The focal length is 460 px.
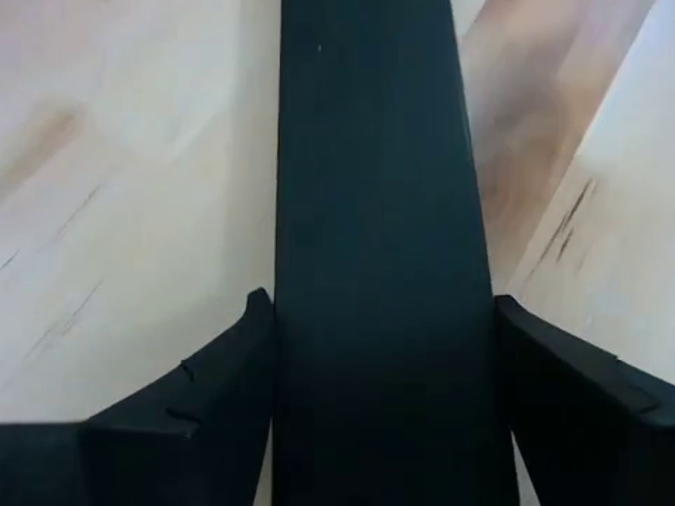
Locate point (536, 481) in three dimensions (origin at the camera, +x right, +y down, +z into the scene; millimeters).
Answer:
(37, 42, 83)

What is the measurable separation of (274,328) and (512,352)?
4.9 cm

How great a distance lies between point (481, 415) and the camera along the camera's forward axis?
9.2cm

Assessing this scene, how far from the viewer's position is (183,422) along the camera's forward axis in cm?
5.8

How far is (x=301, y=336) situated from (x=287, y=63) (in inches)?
2.90

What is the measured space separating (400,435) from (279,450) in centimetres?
2.4

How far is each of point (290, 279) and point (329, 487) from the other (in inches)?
1.71

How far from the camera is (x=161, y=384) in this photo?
6.7 centimetres

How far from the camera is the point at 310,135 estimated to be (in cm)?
11.7

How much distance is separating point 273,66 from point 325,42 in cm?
2.1

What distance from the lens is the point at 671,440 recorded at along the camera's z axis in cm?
5.2

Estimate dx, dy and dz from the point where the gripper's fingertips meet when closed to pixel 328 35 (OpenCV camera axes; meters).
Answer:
(-0.018, -0.078, 0.018)

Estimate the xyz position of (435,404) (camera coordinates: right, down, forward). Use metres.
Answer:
(0.020, 0.031, 0.093)

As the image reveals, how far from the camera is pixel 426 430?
9.1cm

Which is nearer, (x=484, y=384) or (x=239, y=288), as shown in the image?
(x=484, y=384)

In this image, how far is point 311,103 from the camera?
0.393 feet

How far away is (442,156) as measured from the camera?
11.3 cm

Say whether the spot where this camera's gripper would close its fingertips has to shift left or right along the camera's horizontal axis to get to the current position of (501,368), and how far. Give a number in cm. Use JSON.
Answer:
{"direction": "right", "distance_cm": 1.9}

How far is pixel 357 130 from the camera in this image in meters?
0.116

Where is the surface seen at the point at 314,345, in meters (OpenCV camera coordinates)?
(-0.005, 0.020, 0.099)

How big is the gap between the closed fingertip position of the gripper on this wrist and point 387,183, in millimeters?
36

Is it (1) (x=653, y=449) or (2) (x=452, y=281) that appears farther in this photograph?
(2) (x=452, y=281)

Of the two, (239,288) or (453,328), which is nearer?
(453,328)

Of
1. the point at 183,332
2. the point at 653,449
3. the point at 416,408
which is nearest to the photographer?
the point at 653,449

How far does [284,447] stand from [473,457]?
38mm

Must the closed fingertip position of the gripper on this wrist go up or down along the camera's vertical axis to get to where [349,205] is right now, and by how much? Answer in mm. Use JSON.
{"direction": "up", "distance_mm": 30}

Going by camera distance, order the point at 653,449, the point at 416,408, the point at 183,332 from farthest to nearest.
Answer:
the point at 183,332 > the point at 416,408 > the point at 653,449
